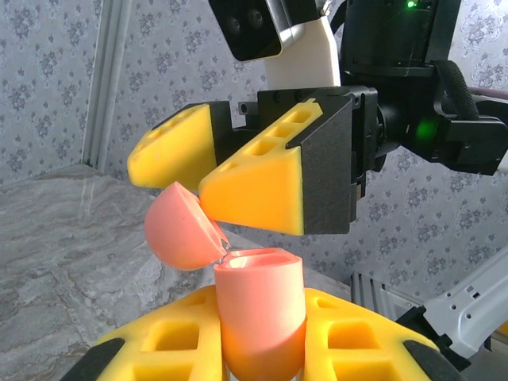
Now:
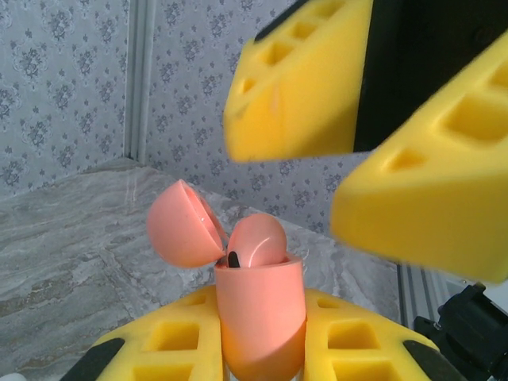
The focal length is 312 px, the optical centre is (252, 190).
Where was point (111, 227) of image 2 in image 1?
[65, 241]
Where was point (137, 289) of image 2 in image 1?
[92, 310]
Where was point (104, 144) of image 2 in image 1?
[61, 149]
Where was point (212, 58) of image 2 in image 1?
[184, 73]
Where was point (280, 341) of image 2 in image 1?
moved
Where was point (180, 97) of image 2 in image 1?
[148, 107]
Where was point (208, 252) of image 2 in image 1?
moved
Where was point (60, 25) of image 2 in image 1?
[24, 22]
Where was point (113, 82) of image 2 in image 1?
[77, 85]
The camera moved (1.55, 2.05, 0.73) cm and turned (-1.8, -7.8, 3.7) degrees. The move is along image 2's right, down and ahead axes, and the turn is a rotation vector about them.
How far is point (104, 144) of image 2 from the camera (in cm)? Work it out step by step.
Match in image 1: (61, 149)
Lens distortion: small
With the camera's turn undone = (61, 149) rotated by (1.8, 7.8, -3.7) degrees = (112, 152)
Shift in x = 112 - 104 = 8 px, too small to triangulate
Estimated depth ≈ 75.9 cm
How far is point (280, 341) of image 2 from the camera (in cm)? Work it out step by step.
Match in image 1: it moved, so can't triangulate
Estimated depth ≈ 6.3 cm
